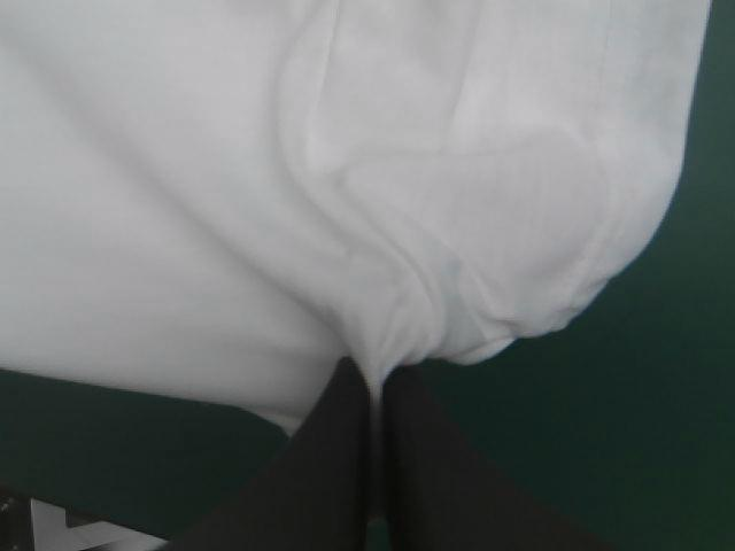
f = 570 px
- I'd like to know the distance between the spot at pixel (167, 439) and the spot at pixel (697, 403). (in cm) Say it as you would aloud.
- Eighteen centimetres
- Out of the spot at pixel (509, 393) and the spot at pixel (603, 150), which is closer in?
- The spot at pixel (603, 150)
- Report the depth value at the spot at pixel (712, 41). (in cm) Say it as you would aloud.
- Thirteen centimetres
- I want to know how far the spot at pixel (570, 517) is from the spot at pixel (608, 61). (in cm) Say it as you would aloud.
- Fifteen centimetres
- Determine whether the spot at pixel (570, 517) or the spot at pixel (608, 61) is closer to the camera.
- The spot at pixel (608, 61)
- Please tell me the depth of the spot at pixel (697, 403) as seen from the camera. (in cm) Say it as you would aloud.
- Seventeen centimetres
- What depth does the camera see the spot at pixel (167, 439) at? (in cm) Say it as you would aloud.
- Twenty-one centimetres
